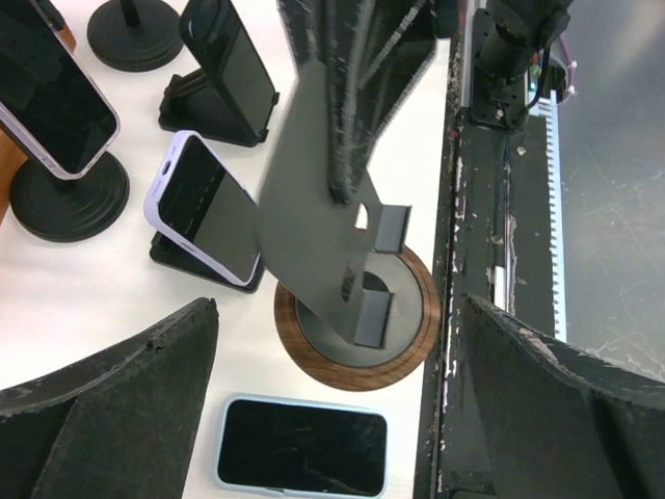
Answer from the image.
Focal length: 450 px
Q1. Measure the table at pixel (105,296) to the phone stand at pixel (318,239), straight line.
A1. Around 36.7 cm.

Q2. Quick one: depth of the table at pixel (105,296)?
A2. Around 43.8 cm.

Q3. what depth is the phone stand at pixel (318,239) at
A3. Around 14.5 cm.

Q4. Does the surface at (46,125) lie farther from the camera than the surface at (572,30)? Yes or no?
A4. No.

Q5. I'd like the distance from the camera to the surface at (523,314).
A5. Around 46.5 cm.

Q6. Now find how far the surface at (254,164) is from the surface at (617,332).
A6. Around 43.4 cm.

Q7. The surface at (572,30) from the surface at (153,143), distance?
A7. Around 59.5 cm.

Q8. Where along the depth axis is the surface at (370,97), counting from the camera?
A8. Around 15.2 cm.

